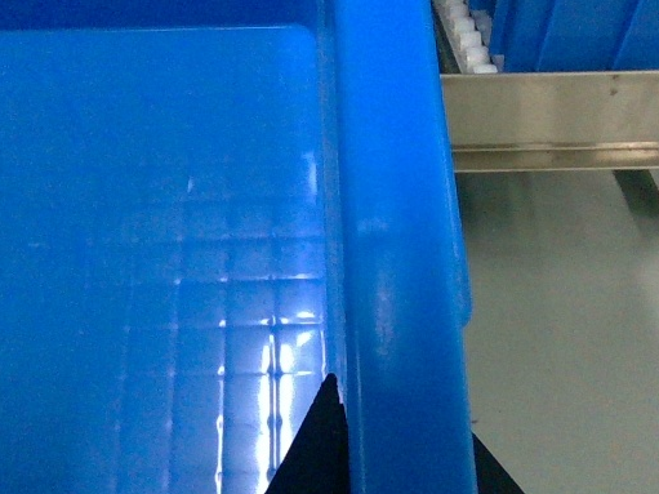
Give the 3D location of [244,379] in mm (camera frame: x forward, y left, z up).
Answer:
(220, 37, -57)

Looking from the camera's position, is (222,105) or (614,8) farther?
(614,8)

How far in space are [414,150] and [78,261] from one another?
0.678ft

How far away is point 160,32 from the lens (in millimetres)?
283

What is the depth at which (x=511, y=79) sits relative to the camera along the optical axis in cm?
47.3

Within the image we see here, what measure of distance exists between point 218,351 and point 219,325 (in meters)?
0.012

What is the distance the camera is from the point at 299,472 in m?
0.067

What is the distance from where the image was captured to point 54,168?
255 millimetres

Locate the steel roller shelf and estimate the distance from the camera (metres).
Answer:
(586, 108), 0.490 metres

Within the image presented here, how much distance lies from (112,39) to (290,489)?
28.1cm

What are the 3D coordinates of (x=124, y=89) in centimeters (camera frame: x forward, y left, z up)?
(26.9, 10.5, 8.0)

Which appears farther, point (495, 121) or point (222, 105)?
point (495, 121)

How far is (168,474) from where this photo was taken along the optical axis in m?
0.206

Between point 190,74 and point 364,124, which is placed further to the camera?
point 190,74

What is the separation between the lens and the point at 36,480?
0.674 feet

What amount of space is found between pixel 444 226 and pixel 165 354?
0.590ft

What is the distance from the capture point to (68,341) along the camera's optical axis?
0.739ft

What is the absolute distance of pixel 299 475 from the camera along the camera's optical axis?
6.7cm
